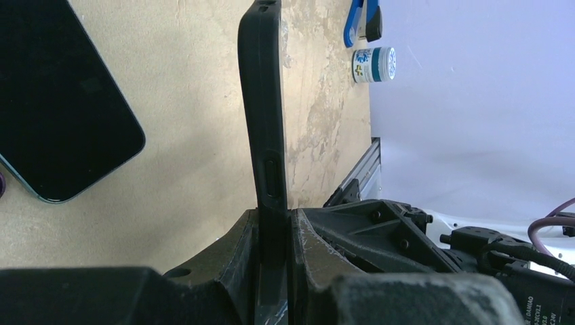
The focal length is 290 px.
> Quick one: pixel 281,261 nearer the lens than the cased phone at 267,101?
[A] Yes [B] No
B
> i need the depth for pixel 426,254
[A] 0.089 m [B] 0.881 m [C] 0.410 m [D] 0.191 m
D
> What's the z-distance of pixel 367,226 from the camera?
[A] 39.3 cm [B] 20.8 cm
B
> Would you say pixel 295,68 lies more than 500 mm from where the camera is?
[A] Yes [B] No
B
